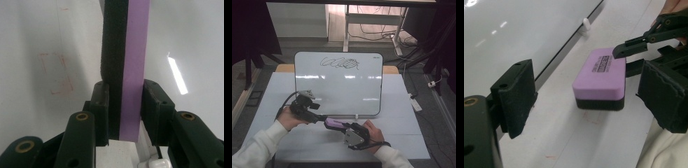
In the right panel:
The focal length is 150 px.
What's the camera depth reading for the spot at pixel (620, 65)?
17.6 centimeters
Let me check the distance from the spot at pixel (604, 60) to the spot at pixel (528, 151).
15.6 centimeters
Is the camera closer to the spot at pixel (604, 60) than to the spot at pixel (652, 19)? Reply YES or NO.
YES
Estimate how far from the lens the spot at pixel (521, 140) is.
20.5 centimeters
At what distance from the camera does the spot at pixel (528, 151) appear?
20.2 centimeters
Give an estimate of the distance between the spot at pixel (521, 140) and the spot at pixel (620, 65).
16.1 centimeters
Tell me whether the spot at pixel (629, 68) is closer to the camera than the spot at pixel (635, 117). Reply YES or NO.
YES
Judging from the image, how far is the spot at pixel (629, 68) from the spot at pixel (652, 19)?
23.2 centimeters
